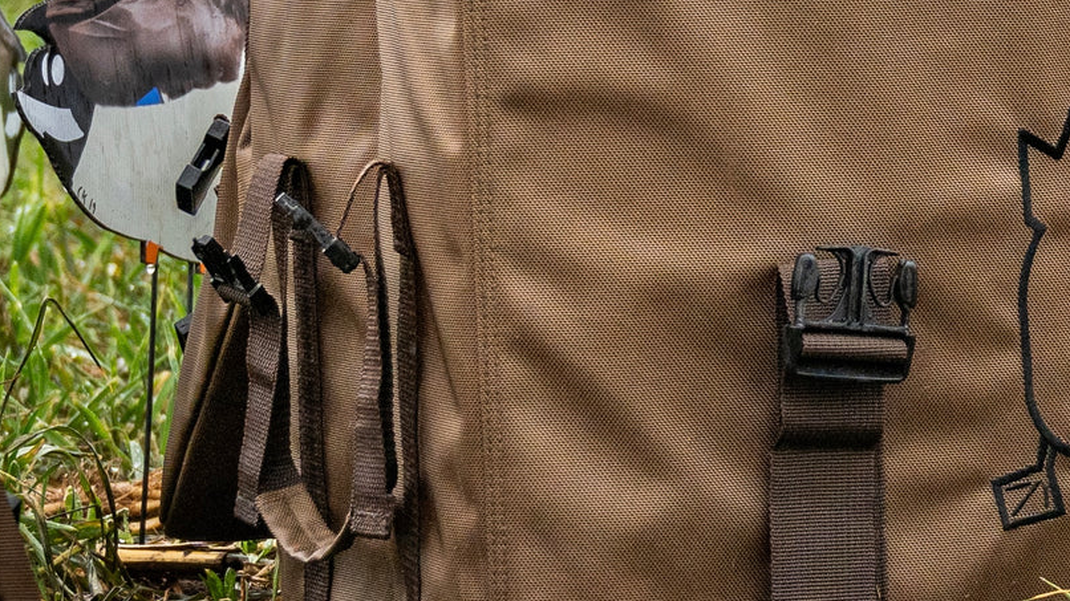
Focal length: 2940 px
* **camera depth of the brown canvas bag at pixel (879,179):** 1.40 meters.
* **depth difference (the metal stake at pixel (150,397) farther than the black plastic buckle at pixel (851,316)):** 0.30 meters.
* **deeper of the point at (979,394) and the point at (112,49):** The point at (112,49).
* **camera depth of the duck decoy at pixel (140,84):** 1.65 meters.
* **distance camera to the point at (456,175):** 1.36 meters.
* **sensor-to-point at (937,338) distance:** 1.42 meters.
